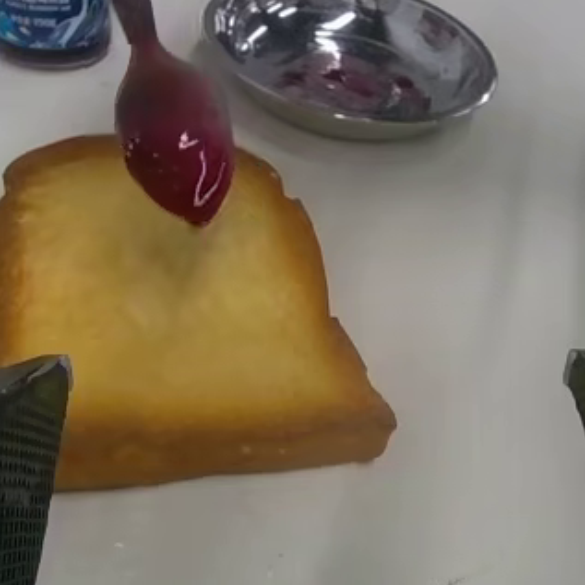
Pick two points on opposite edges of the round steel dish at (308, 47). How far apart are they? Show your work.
Physical span ≈ 13.4 cm
Opposite edges: (204, 20), (489, 96)
Span in the image = √((489 − 204)² + (96 − 20)²) = 295 px
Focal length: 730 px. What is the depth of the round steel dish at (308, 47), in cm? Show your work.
Distance from the camera = focal length × physical span / span in the image = 730 × 13.4 / 295 = 33.2 cm
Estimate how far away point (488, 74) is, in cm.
33.1
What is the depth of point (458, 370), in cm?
24.0
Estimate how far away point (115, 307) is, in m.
0.206
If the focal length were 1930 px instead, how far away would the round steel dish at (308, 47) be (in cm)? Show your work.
Distance from the camera = focal length × physical span / span in the image = 1930 × 13.4 / 295 = 87.7 cm
